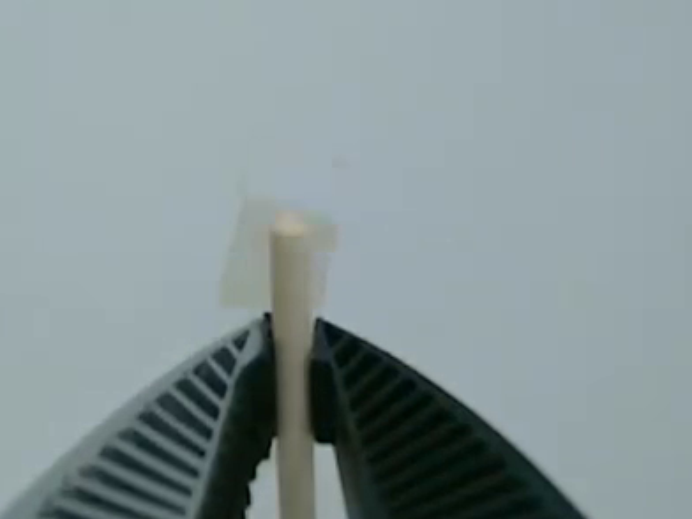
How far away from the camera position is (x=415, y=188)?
0.387 m

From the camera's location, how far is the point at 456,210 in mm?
396

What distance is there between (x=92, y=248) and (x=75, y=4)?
0.336ft

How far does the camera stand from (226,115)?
357 millimetres

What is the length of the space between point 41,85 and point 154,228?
7.6 centimetres

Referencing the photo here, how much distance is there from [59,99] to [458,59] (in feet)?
0.605

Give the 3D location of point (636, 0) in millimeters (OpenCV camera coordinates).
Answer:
(146, -130, 393)

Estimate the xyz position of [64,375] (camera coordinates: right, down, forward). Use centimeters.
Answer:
(-12.2, 5.0, 35.5)

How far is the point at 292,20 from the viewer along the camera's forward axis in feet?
1.169

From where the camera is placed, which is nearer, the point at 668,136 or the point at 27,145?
the point at 27,145

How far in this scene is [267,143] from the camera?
1.204 feet

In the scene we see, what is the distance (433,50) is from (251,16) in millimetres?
89

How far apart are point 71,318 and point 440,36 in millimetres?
213

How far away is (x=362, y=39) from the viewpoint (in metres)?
0.368

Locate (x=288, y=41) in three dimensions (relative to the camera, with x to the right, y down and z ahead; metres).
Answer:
(-0.026, -0.100, 0.358)

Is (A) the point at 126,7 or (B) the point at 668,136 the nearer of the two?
(A) the point at 126,7

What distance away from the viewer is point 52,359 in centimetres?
35.2

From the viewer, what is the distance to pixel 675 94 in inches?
16.39

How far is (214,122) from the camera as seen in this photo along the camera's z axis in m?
0.356

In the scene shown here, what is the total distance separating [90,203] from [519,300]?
8.55 inches
